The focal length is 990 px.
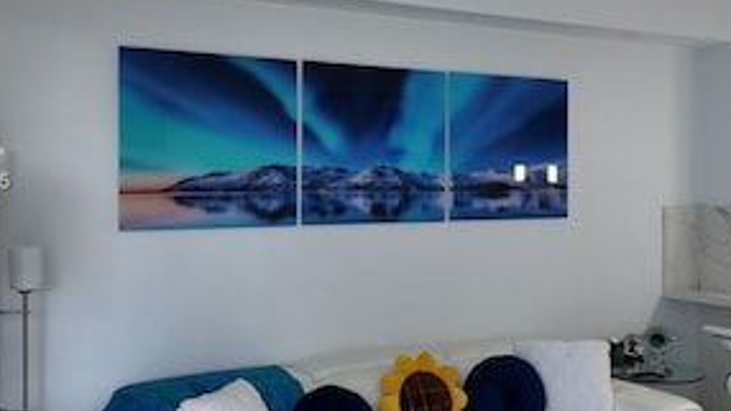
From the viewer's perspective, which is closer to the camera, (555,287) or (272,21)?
(272,21)

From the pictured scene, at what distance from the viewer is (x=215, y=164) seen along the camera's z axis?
4137 millimetres

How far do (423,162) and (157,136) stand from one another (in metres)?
1.23

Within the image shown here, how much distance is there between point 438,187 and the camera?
4.68 metres

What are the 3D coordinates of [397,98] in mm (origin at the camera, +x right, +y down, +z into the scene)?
(151, -489, 4540)

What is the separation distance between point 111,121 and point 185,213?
45 cm

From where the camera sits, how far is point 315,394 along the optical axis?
386 centimetres

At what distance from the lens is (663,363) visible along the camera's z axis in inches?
200

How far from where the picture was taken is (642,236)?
532 centimetres

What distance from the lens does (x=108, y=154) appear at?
395 centimetres

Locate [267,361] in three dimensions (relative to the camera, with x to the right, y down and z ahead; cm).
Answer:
(-40, 65, 429)

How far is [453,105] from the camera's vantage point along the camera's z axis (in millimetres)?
4700

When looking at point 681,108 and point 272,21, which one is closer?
point 272,21

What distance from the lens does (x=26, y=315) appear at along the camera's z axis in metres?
3.75

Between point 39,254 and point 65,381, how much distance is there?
1.87 ft

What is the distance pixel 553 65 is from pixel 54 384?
9.00ft

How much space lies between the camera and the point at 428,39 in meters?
4.63

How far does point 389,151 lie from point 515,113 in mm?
745

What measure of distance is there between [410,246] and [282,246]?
634 millimetres

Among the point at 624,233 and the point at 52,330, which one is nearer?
the point at 52,330

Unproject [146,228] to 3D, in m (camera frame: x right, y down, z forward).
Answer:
(-0.83, 0.09, 4.02)
